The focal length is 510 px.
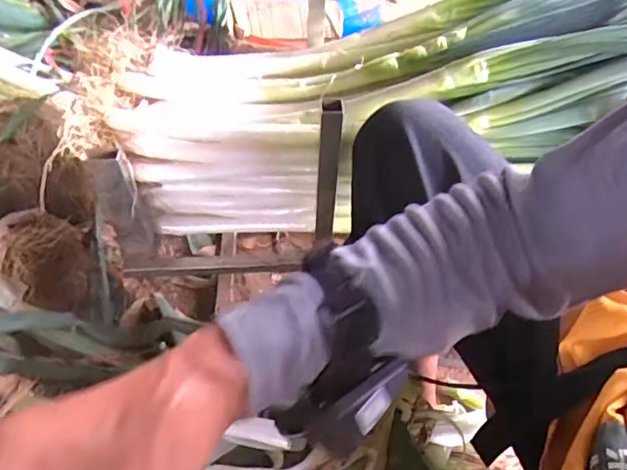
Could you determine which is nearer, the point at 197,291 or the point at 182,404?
the point at 182,404

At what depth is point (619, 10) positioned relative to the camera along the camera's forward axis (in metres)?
0.586

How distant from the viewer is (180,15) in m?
1.311

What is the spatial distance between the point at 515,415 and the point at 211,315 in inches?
22.40

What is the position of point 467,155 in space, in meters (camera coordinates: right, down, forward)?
(0.151, -0.078, 0.490)

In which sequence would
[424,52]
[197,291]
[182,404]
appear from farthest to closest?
[197,291] > [424,52] > [182,404]

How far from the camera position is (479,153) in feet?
1.623

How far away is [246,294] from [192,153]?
0.350 metres

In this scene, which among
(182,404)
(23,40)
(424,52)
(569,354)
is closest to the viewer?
(182,404)

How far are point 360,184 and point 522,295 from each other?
0.308 m

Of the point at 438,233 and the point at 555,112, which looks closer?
the point at 438,233

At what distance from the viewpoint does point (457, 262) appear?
299 millimetres

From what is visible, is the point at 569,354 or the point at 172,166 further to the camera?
the point at 172,166

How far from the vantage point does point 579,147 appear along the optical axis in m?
0.287

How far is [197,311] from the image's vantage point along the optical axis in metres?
0.901

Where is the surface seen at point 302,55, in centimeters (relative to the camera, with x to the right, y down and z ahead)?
(-1.3, -26.8, 78.1)

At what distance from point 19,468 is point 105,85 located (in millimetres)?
598

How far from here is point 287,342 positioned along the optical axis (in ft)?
0.834

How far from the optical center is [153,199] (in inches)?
28.00

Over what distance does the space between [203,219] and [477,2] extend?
1.671 feet

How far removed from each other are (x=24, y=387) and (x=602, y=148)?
67.4 cm

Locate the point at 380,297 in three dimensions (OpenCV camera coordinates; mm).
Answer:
(39, 36, 286)

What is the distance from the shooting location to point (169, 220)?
0.749 metres
